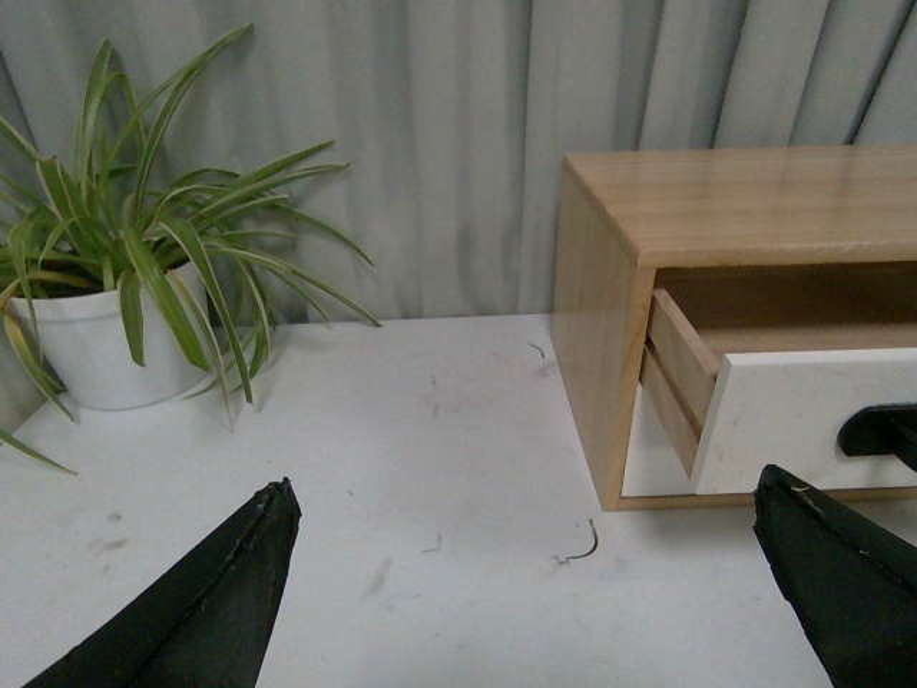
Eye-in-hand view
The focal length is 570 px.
sideways alignment to the drawer @ (803, 416):
Right by 5.8 in
end effector approach distance the drawer @ (803, 416):
5.2 in
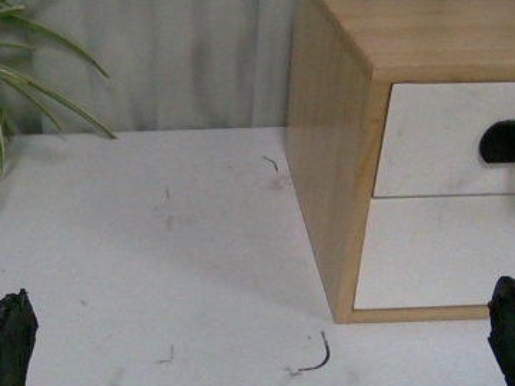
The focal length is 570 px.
sideways alignment to the drawer @ (437, 136):
Right by 5.4 in
end effector approach distance the drawer @ (437, 136):
8.8 in
